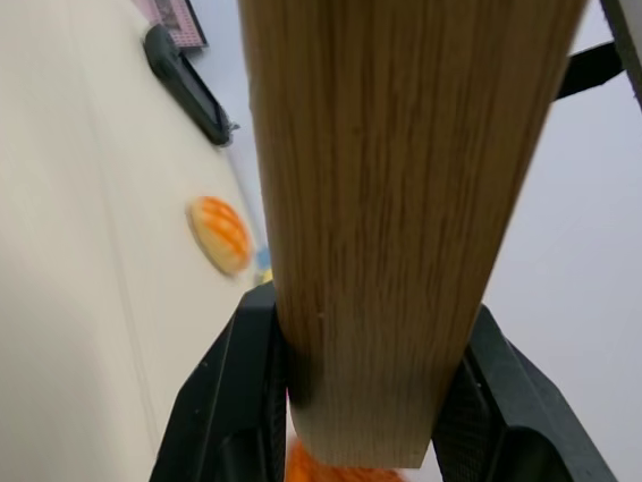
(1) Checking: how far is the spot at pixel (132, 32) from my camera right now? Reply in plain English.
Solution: Roughly 59.2 centimeters.
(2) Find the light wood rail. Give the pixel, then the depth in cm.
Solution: (390, 183), 5.2 centimeters
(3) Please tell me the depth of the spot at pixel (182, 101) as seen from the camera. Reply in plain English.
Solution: Looks like 61.2 centimeters.
